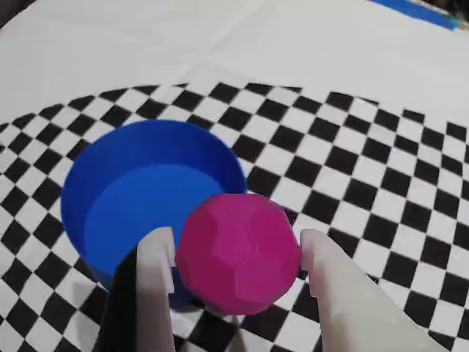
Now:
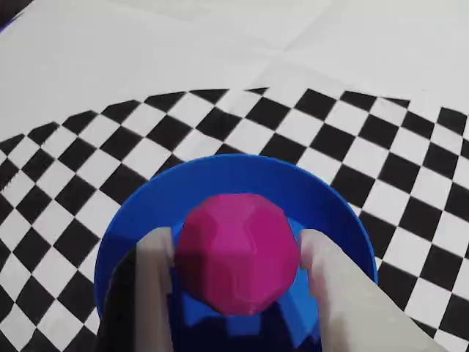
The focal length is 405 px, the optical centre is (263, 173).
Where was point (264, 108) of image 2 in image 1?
[185, 97]
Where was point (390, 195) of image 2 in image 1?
[277, 154]
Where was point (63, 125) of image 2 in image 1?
[39, 114]
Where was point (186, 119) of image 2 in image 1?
[128, 107]
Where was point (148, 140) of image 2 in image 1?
[100, 122]
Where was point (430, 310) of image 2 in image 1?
hidden
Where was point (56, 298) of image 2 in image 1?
[31, 234]
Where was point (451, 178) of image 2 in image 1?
[331, 142]
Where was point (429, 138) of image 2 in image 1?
[314, 114]
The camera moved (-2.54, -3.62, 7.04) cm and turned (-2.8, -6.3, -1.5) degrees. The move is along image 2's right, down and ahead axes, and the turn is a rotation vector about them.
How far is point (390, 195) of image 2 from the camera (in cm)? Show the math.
Match in image 1: (277, 154)
Lens distortion: too large to triangulate
Depth by eye ≈ 19.7 cm
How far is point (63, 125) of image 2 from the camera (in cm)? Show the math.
Match in image 1: (39, 114)
Lens distortion: too large to triangulate
Depth by eye ≈ 22.8 cm
